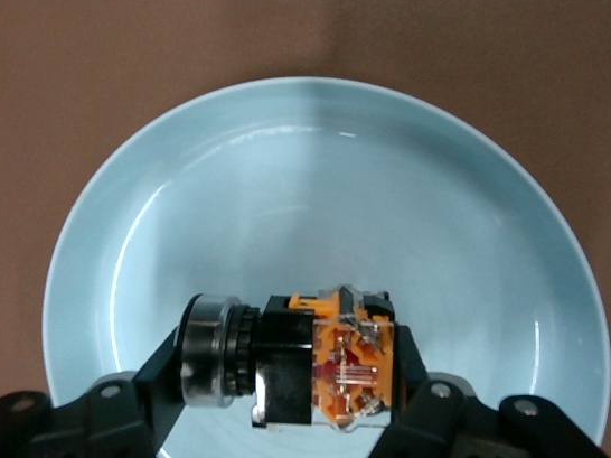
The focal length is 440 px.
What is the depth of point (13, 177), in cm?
16.9
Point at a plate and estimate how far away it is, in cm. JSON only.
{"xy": [293, 184], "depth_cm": 15.1}
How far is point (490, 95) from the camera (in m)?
0.142
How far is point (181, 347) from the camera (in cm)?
12.2
